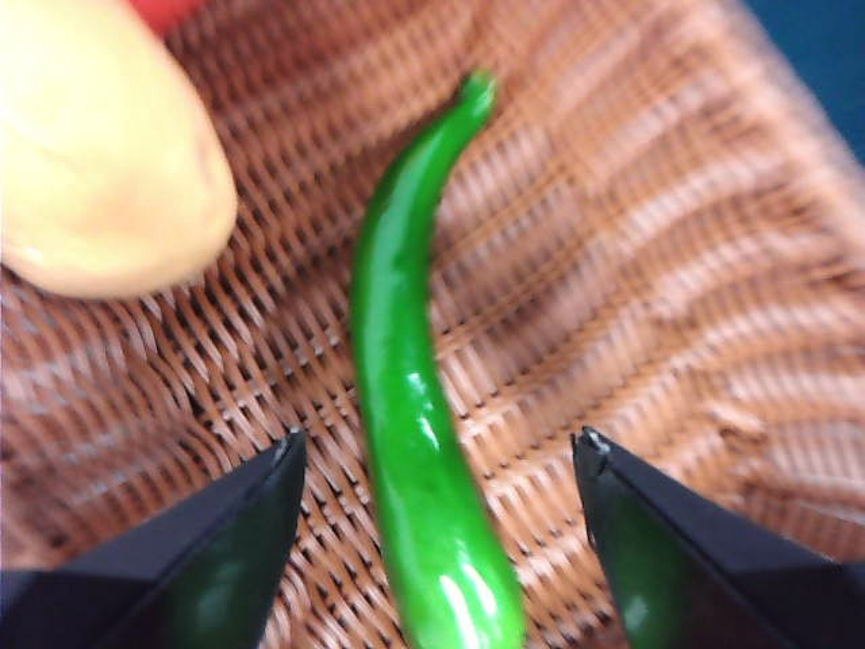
How far must the fingertips go to be at the pepper? Tell me briefly.
Answer:
4.5 cm, roughly.
how far is the potato at 118,195 in front of gripper along the direction its pointing
Tell me briefly.
Answer:
About 3.3 cm, forward only.
Up or down relative to the camera picture to get the arm pointing at the potato at 118,195? Tell me briefly.
Answer:
Up, toward the potato at 118,195.
In the tool frame, what's the up-or-down component of the offset to the wicker basket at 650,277 from the tool axis? Tell me briefly.
Answer:
2.0 cm up relative to the gripper axis.
How much does the wrist need to advance for the fingertips to be even with the wicker basket? Tell me briefly.
Answer:
Close to 7.1 cm.
Compute the lateral displacement of the wicker basket from the center of the fingertips. Tell me briefly.
Answer:
6.1 cm right, roughly.
Test item: indicate whether the potato at 118,195 is located left or right of the gripper. Tell me briefly.
Answer:
Left, I think.
